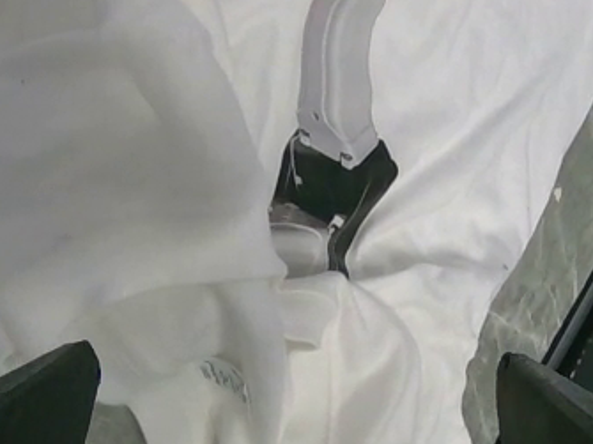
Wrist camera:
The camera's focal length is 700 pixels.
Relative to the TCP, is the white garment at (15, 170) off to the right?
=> No
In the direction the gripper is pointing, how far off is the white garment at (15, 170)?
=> About 2.1 in
